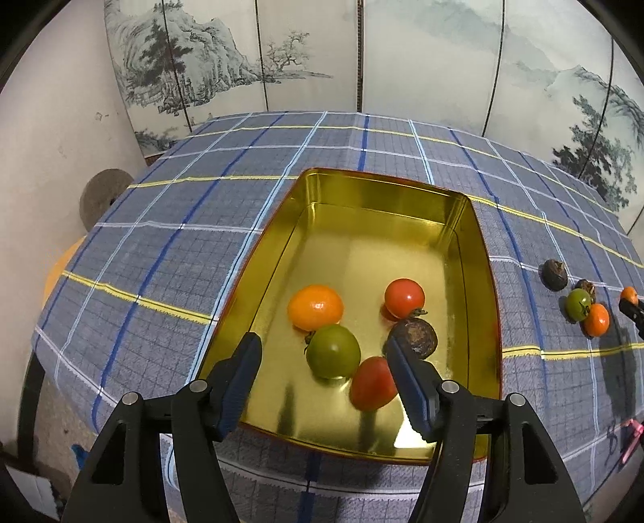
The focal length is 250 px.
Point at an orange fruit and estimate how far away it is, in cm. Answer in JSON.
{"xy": [315, 308], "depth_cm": 16.5}
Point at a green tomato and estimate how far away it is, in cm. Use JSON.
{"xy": [333, 351], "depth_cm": 14.3}
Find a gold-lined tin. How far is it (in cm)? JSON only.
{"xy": [479, 258], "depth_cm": 17.7}
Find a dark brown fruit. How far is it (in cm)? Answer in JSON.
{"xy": [417, 336], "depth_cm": 15.7}
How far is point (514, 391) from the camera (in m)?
0.139
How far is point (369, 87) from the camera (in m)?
0.687
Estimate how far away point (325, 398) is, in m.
0.155
